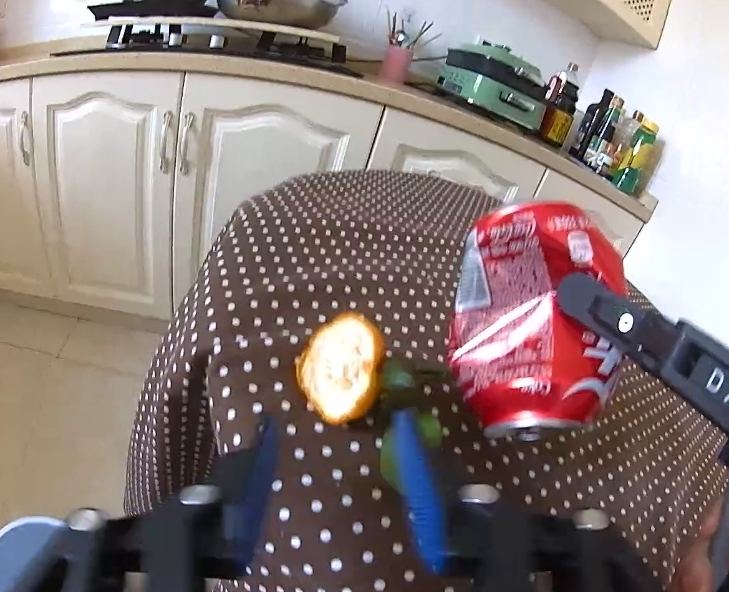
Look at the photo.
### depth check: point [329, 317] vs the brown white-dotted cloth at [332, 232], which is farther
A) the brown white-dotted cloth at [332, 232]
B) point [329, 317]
A)

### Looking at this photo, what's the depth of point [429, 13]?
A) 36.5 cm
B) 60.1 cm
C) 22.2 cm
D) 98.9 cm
D)

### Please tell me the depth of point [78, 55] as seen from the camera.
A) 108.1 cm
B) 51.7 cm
B)

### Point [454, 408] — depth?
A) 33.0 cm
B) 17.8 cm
B)

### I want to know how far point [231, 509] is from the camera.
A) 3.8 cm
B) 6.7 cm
B)

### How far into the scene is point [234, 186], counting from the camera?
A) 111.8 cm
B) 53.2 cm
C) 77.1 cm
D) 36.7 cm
C)

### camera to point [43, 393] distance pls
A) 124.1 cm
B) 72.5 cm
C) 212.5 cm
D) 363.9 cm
B)

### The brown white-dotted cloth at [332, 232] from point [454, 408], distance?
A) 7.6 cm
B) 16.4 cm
B)

